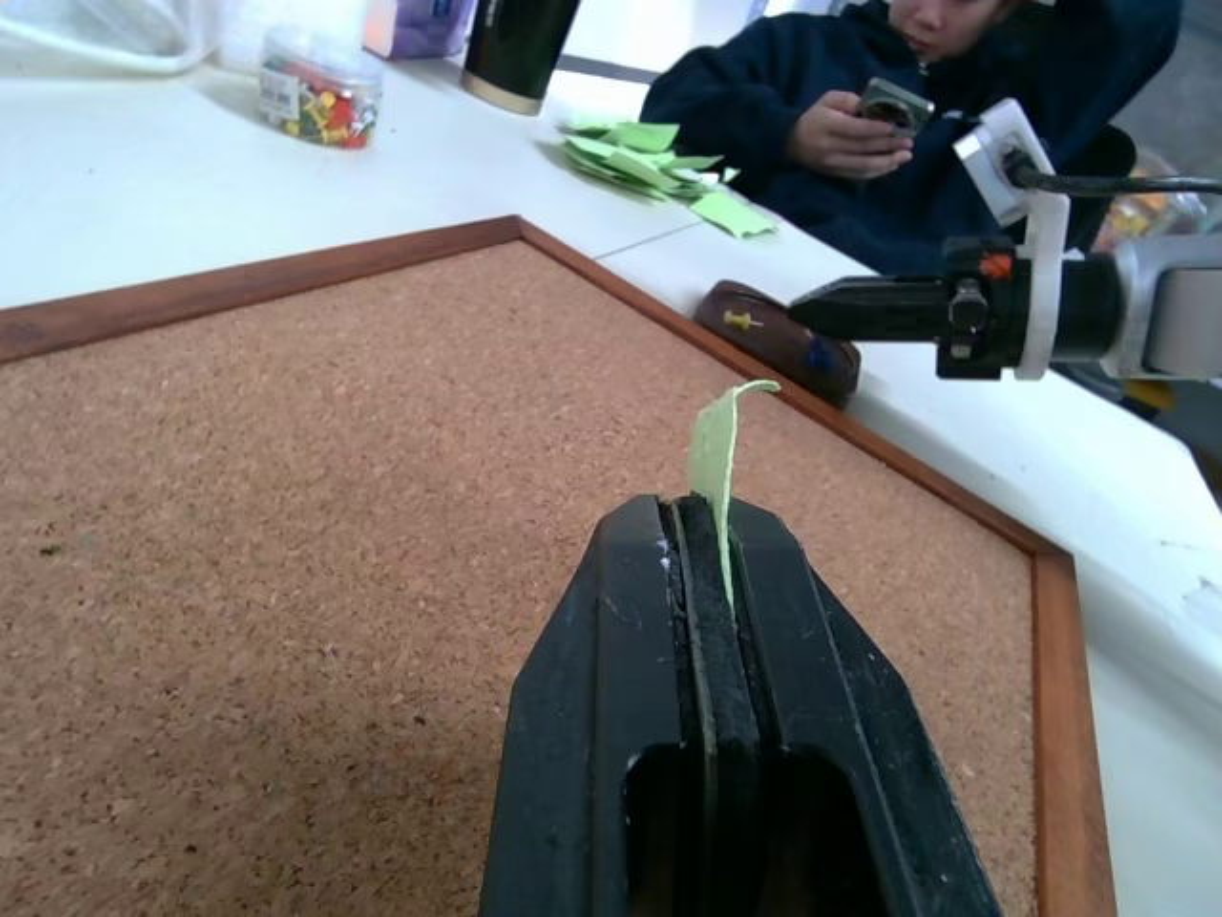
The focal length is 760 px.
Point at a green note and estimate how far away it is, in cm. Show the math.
Location: (718, 209)
Endpoints: (702, 198), (762, 232)
Span in the image = sqrt((762 - 702)**2 + (232 - 198)**2) = 69 px
True span ~ 5.5 cm
Depth = focal length * true span / span in the image = 760 * 5.5 / 69 = 60.6 cm
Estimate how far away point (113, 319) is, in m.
0.200
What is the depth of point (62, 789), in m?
0.113
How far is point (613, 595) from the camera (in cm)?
6.7
